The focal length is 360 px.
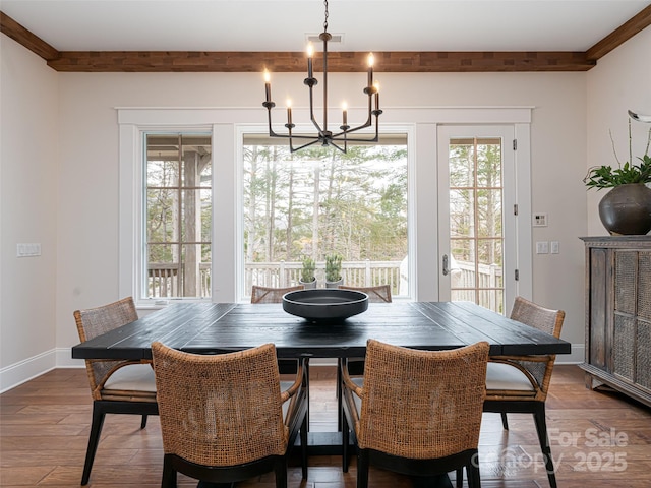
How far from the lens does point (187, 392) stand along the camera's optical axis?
1.23 meters

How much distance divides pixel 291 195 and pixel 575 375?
336cm

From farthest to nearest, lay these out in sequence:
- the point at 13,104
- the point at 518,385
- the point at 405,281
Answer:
the point at 405,281 → the point at 13,104 → the point at 518,385

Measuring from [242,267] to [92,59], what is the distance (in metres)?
2.44

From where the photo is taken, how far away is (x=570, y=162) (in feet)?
11.6

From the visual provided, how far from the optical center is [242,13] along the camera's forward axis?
9.38 ft

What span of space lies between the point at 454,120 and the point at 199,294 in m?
3.10

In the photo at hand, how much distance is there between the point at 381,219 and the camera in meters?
4.45

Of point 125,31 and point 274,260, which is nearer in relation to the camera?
point 125,31

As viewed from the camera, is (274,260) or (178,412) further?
(274,260)

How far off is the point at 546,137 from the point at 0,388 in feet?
17.4

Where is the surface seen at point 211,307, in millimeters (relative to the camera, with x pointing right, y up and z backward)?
(-768, -427, -2416)

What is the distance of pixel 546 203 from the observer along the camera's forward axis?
3543mm

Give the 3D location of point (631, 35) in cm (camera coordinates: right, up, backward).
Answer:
(257, 176, -303)

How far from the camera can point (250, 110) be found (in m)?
3.53

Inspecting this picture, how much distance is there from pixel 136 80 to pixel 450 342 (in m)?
3.70

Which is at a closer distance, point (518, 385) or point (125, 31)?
point (518, 385)

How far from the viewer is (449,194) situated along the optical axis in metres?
3.57

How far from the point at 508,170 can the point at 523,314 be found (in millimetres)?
1957

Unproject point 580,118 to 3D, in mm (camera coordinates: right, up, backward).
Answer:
(2517, 1241, -3555)

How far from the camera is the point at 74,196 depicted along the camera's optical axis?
11.5 ft

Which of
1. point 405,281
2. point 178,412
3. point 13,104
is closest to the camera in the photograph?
point 178,412

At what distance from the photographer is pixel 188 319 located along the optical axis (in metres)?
2.04
